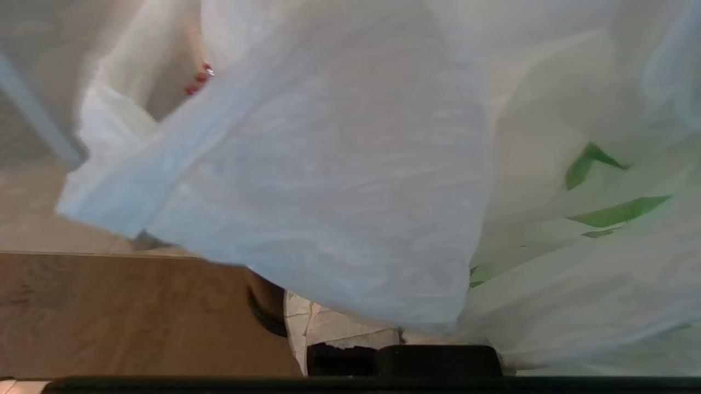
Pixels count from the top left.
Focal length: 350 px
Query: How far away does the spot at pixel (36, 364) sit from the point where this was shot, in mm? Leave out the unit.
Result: 690
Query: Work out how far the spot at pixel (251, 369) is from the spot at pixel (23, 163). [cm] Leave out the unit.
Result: 98.8
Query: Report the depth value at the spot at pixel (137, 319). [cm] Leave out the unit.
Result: 75.4
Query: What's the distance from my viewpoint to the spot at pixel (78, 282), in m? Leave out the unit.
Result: 0.808
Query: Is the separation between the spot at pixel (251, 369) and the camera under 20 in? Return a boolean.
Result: false
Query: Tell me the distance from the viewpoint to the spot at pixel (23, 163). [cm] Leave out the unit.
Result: 106.5
